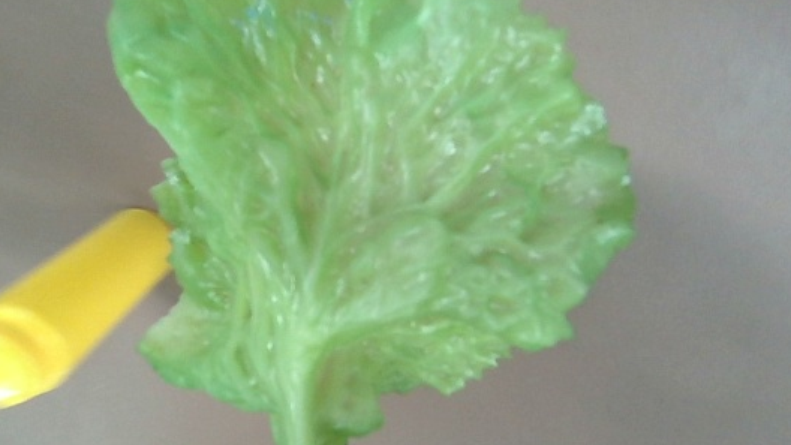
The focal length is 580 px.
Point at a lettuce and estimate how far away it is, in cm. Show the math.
Location: (394, 197)
Edges: (182, 294), (519, 3)
Size in pixels = √((519 - 182)² + (294 - 3)²) = 445 px
True size ≈ 9.8 cm
Distance = focal length × true size / size in pixels = 580 × 9.8 / 445 = 12.8 cm
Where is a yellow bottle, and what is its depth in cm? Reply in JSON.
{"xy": [18, 342], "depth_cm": 24.2}
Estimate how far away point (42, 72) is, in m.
0.33
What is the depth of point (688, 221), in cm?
31.1
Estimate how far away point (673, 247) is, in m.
0.32
